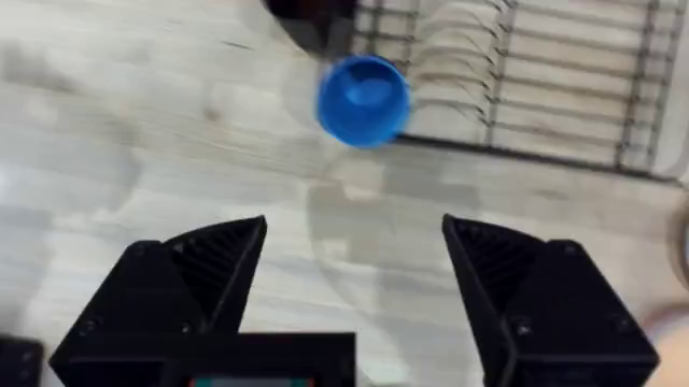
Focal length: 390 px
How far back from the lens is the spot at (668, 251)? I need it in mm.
473mm
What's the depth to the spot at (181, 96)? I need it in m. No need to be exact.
0.45m
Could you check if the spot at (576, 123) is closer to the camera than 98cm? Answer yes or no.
Yes
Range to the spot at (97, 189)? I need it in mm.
455mm
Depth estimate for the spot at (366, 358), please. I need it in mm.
473mm
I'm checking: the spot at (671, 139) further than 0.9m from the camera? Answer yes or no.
No
